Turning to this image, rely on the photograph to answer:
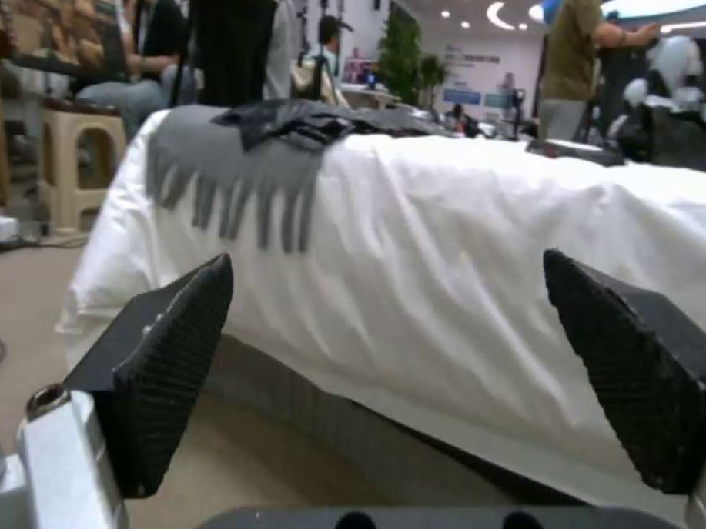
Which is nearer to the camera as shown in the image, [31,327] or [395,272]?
[395,272]

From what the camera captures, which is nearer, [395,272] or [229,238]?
[395,272]

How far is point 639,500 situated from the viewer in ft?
1.27

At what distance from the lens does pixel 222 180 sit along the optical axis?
2.206ft

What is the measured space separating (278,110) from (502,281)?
0.42m

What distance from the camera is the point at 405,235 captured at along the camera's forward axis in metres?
0.50

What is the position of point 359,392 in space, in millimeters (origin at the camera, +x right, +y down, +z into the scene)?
(11, 144, 560)

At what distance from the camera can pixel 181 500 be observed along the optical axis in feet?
2.32

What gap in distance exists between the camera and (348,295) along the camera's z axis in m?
0.54

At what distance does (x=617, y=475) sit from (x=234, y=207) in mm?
609

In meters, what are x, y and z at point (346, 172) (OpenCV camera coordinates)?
(-0.008, -0.101, 0.548)

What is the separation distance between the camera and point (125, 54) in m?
2.28

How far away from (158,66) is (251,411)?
90.83 inches

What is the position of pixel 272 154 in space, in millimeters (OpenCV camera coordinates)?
(-133, -136, 620)

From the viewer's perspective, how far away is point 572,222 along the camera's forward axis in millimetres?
408

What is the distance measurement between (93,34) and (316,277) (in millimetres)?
2220

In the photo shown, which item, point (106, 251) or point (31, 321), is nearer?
point (106, 251)

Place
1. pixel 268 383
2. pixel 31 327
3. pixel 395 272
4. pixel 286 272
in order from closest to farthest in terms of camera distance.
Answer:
pixel 395 272 < pixel 286 272 < pixel 268 383 < pixel 31 327

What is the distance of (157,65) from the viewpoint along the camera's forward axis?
2.51m

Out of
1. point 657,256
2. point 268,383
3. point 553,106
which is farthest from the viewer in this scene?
point 553,106

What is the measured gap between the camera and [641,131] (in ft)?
3.71

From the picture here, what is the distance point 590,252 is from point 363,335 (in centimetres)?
29.3

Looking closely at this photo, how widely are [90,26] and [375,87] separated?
2.98 m
